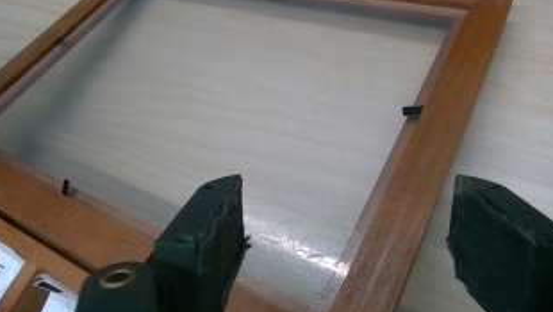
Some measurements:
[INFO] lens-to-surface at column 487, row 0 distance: 6.9 in
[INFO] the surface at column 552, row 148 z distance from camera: 6.1 in
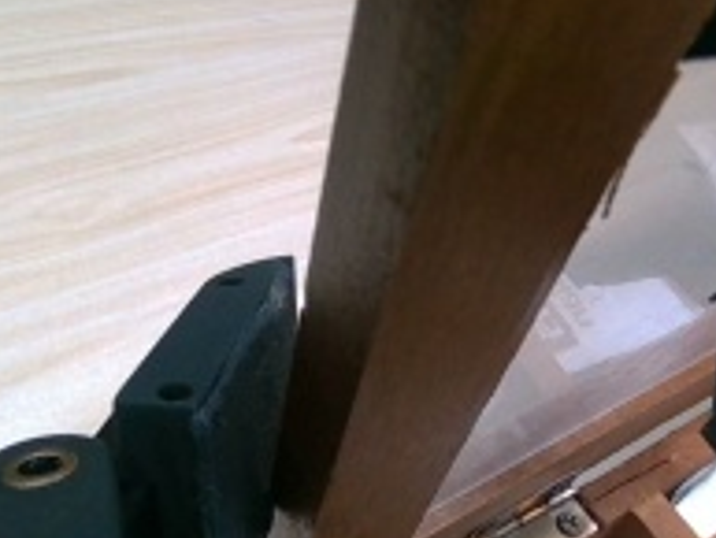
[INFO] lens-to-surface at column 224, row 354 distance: 3.1 in
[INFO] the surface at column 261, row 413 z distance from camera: 3.3 in
